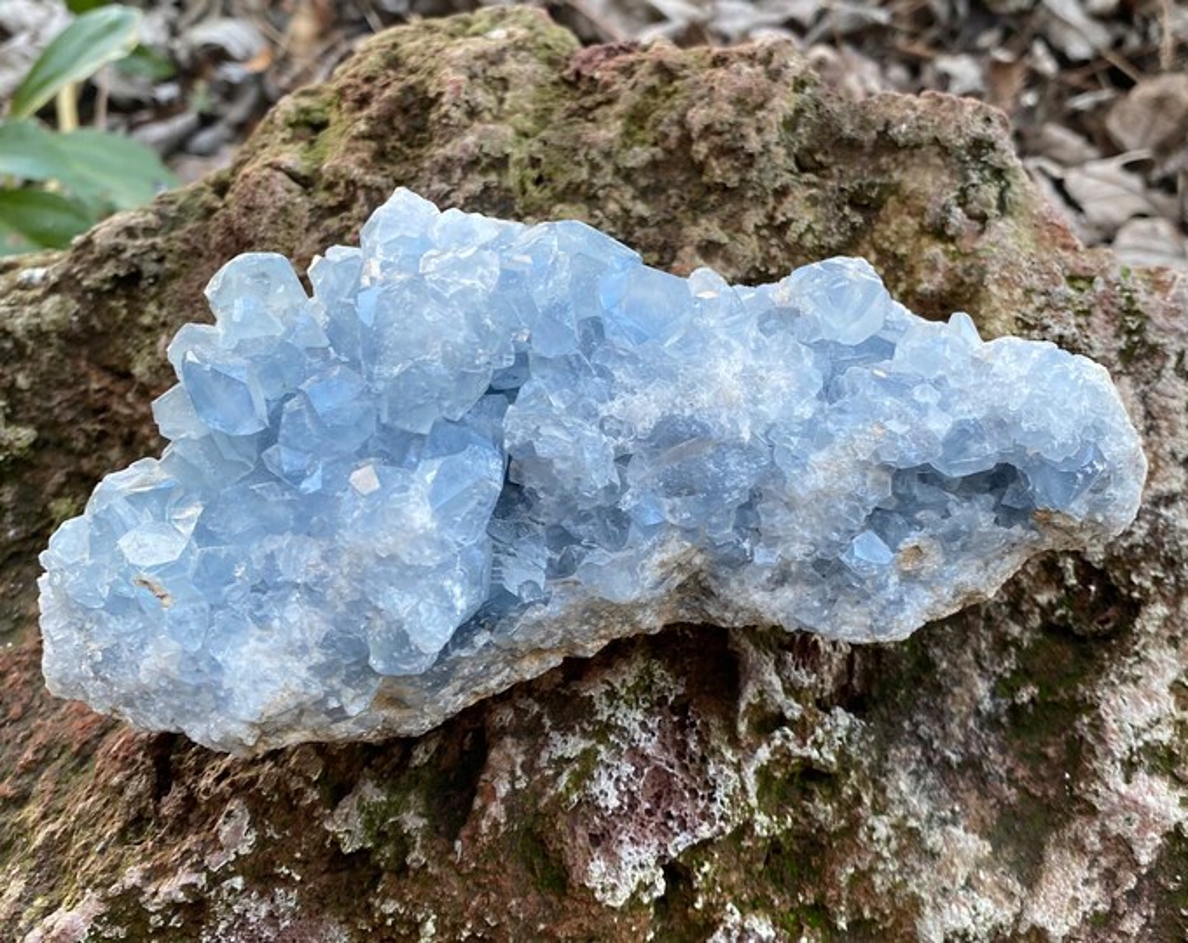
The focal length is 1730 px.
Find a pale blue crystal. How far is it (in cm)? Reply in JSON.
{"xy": [547, 479], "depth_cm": 27.7}
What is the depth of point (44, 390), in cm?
34.1
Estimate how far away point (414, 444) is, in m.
0.28
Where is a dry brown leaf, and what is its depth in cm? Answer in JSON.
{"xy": [1108, 194], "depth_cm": 46.2}
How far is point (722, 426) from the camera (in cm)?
27.9
